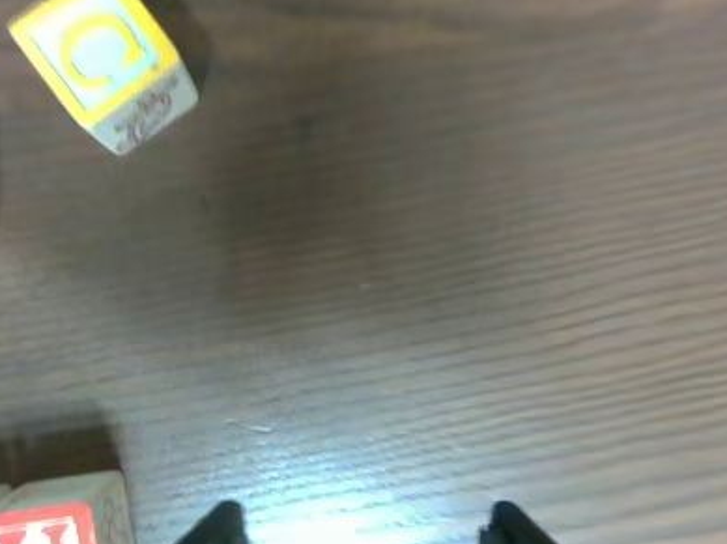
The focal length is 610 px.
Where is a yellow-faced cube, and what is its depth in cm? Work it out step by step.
Location: (86, 32)
Edge pixels: (59, 96), (156, 23)
Apparent size = sqrt((156 - 59)^2 + (96 - 23)^2) = 121 px
True size ≈ 2.9 cm
Distance = focal length * true size / apparent size = 610 * 2.9 / 121 = 14.6 cm
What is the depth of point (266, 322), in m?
0.182
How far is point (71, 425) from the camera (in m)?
0.177
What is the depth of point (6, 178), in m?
0.173
